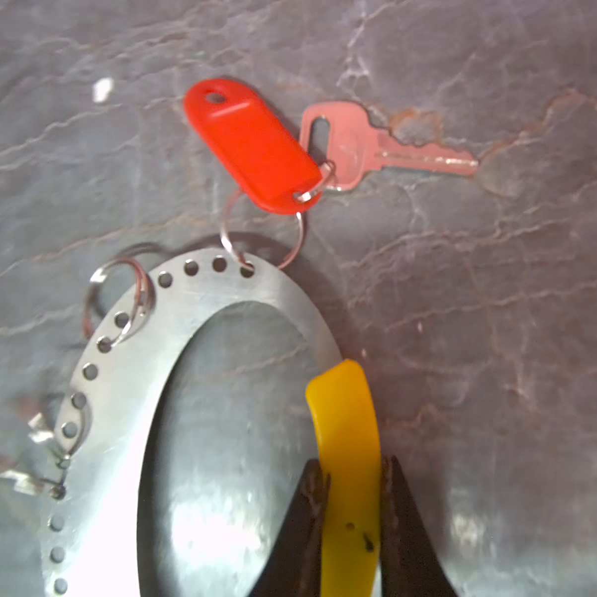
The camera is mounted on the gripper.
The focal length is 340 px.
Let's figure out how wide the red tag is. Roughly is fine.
2 centimeters

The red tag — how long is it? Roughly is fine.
5 centimeters

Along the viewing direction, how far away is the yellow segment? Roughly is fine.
9 centimeters

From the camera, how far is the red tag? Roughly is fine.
10 centimeters

